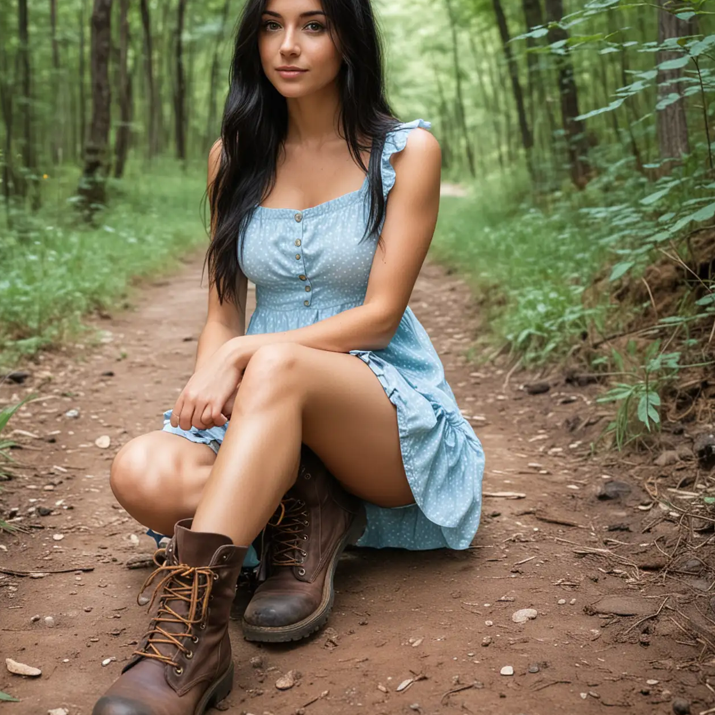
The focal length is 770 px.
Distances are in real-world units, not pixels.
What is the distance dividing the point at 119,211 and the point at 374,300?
8154mm

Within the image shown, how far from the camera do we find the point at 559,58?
6.59 meters

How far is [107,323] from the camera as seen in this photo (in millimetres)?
5545

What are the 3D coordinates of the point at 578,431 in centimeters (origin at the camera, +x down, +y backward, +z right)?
(32, -338, 95)

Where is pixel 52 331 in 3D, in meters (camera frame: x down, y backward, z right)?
(-0.16, -4.71, -1.90)

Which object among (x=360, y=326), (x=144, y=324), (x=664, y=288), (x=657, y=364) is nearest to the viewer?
(x=360, y=326)

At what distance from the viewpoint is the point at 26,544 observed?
250cm

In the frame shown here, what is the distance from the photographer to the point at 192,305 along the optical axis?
6280 mm

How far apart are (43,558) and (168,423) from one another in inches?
24.1

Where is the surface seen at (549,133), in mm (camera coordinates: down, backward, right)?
(-2971, -10170, 2542)

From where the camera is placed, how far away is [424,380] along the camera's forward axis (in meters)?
2.35

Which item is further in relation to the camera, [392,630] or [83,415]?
[83,415]

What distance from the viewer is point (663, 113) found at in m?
3.96

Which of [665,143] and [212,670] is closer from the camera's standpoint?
[212,670]

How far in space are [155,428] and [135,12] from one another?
18.7 m

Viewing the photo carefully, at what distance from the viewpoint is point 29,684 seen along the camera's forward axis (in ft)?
5.78

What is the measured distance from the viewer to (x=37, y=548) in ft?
8.15

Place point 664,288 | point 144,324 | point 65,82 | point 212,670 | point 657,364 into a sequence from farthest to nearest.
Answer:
point 65,82 > point 144,324 > point 664,288 > point 657,364 > point 212,670

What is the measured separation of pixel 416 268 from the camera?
7.27 ft

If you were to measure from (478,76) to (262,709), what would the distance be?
2274cm

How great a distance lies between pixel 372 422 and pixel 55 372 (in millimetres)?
2886

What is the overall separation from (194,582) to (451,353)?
349 centimetres

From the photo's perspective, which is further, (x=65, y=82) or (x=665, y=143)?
(x=65, y=82)
